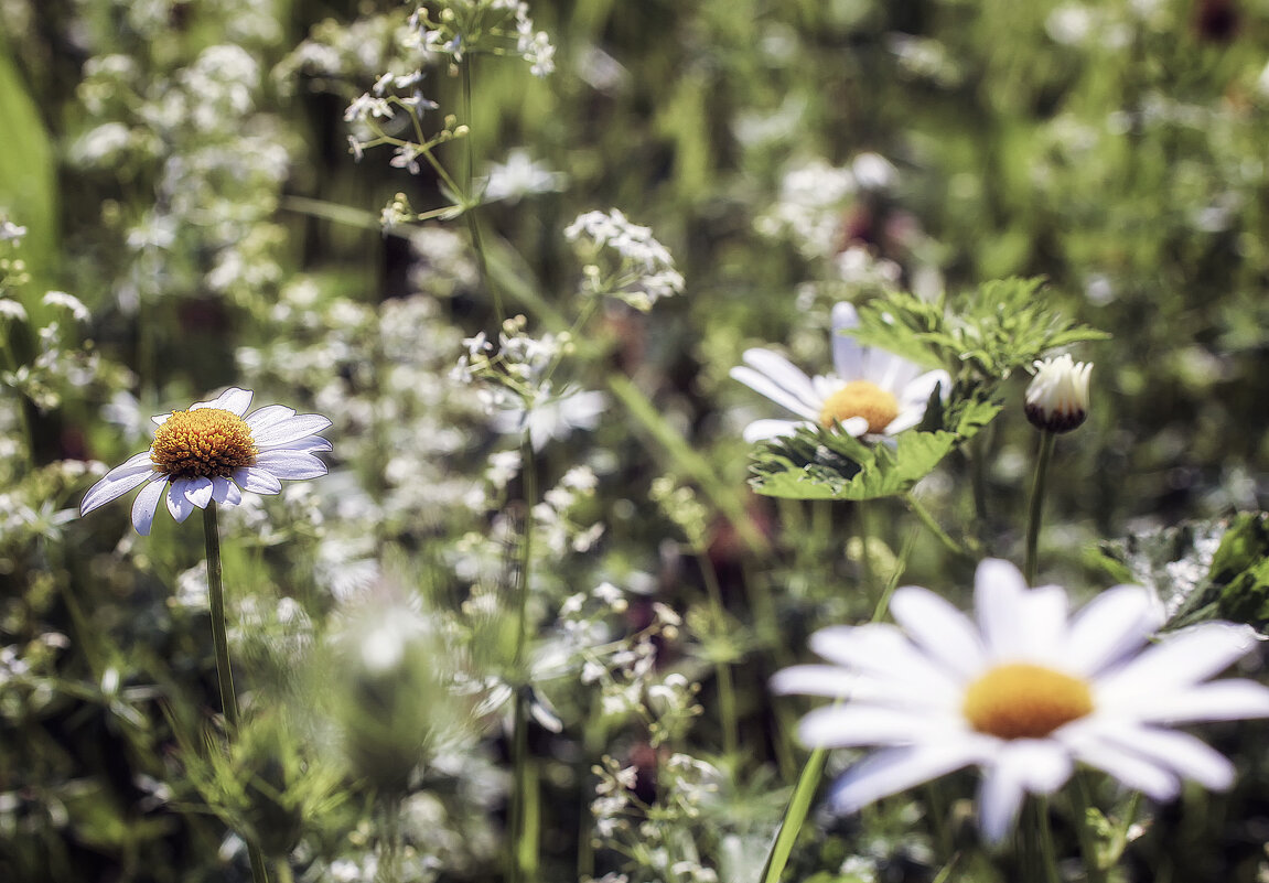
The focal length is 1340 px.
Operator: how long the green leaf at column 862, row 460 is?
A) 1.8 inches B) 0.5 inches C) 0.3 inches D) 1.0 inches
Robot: A
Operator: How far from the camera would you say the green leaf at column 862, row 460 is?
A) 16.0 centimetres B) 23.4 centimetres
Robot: B
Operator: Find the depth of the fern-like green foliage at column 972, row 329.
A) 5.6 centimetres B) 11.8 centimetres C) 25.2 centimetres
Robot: C
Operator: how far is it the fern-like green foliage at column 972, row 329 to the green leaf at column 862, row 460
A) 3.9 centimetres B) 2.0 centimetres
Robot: A
